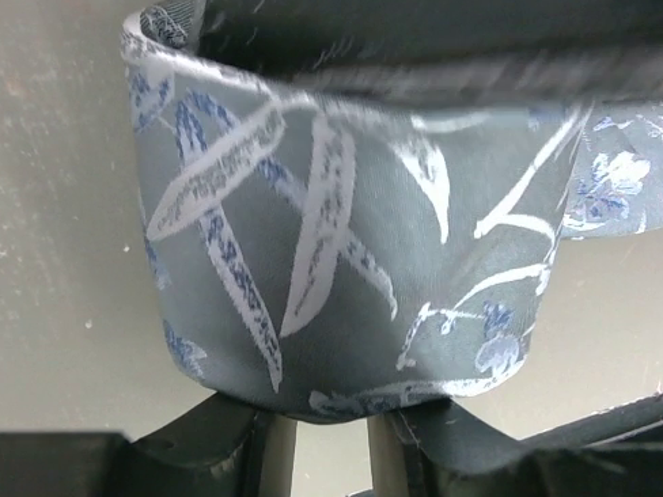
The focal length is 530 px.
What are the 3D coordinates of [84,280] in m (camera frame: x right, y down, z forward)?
(-0.060, 0.008, 0.128)

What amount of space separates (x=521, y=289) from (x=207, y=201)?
5.5 centimetres

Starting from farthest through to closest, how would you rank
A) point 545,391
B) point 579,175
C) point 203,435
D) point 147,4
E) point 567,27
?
point 545,391
point 579,175
point 147,4
point 203,435
point 567,27

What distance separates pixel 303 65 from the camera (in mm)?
73

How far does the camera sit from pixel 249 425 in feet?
0.269

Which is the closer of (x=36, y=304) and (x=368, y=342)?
(x=368, y=342)

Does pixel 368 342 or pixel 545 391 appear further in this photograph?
pixel 545 391

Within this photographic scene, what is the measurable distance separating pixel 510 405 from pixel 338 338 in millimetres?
124

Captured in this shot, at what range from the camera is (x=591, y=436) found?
204mm

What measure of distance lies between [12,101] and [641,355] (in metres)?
0.209

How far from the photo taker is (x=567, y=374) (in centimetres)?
18.5

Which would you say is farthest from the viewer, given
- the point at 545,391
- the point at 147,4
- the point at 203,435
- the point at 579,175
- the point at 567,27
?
the point at 545,391

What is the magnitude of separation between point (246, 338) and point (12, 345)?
7.8 centimetres

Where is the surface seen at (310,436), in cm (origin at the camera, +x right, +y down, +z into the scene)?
(-0.7, 6.0, 16.6)

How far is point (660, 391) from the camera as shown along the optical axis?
20.3 cm

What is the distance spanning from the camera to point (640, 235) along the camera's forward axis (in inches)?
6.61

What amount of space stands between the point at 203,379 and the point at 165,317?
0.014 m

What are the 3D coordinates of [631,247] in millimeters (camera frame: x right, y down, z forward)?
(95, 0, 169)

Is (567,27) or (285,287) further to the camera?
(285,287)

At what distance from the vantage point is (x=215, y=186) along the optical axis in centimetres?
7.9

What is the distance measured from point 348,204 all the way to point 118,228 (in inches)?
2.90

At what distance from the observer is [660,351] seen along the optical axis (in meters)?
0.193

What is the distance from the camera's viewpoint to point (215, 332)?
0.091 meters
